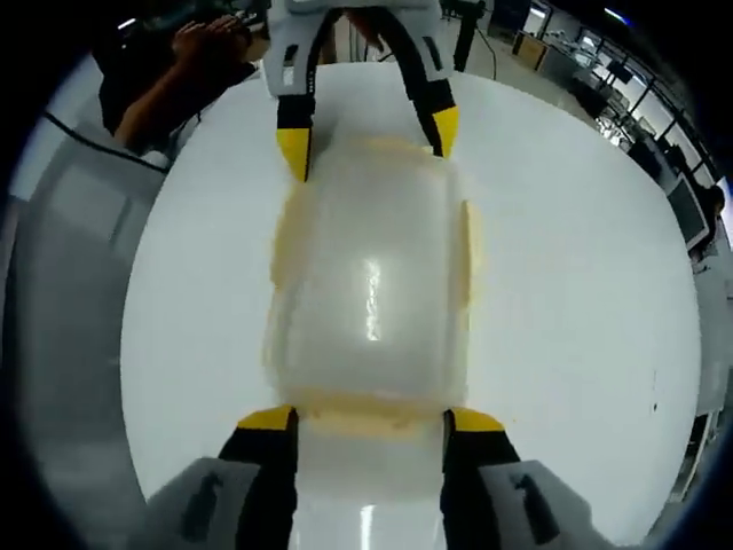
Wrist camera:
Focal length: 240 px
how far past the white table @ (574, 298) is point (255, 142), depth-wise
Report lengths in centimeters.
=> 3.9
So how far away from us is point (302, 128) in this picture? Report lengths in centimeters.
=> 12.0
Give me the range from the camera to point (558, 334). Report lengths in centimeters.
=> 13.1
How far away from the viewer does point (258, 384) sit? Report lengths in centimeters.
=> 12.5
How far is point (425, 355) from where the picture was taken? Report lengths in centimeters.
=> 12.9
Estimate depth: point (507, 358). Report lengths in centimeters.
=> 12.8
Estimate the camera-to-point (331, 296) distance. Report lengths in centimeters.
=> 13.8
